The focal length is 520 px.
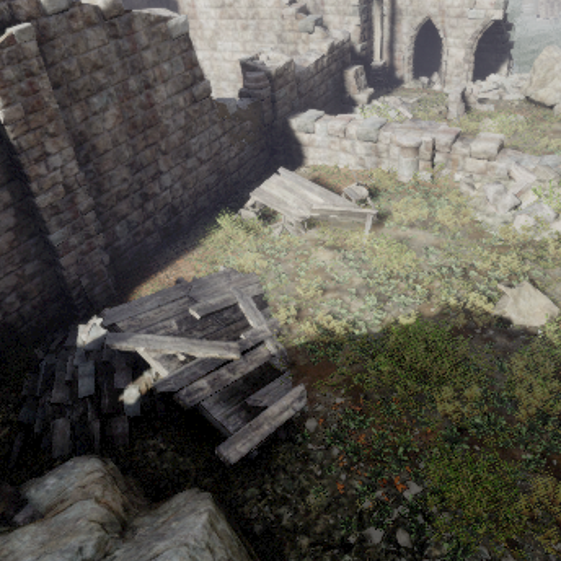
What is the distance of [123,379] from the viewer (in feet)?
33.3

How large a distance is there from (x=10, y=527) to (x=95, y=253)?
6.91m

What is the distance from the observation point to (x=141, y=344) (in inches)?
377

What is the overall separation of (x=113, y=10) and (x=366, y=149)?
29.0 feet

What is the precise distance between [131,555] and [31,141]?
8.11 metres

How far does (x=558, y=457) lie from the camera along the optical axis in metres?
8.43

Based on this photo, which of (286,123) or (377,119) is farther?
(286,123)

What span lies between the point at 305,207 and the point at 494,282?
554cm

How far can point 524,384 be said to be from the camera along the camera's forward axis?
9.35 meters

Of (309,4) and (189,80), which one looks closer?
(189,80)

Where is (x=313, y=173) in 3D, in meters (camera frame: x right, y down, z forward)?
(1.08, -3.69, 17.81)

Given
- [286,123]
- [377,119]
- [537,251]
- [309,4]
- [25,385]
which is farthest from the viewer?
[309,4]

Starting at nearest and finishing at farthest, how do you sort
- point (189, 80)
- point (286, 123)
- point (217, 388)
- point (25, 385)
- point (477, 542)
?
point (477, 542)
point (217, 388)
point (25, 385)
point (189, 80)
point (286, 123)

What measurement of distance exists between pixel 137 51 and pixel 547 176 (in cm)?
1080

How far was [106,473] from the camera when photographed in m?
8.02

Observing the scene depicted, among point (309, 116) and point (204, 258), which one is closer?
point (204, 258)

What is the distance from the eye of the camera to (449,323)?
1099cm

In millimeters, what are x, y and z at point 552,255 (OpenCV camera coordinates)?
(5990, -618, 12358)

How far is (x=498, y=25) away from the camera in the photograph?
24.5m

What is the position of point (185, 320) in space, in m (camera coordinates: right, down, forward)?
(-2.01, 0.80, 10.75)

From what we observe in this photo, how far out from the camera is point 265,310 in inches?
474

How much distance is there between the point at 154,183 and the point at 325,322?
21.1 ft

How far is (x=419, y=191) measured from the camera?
614 inches
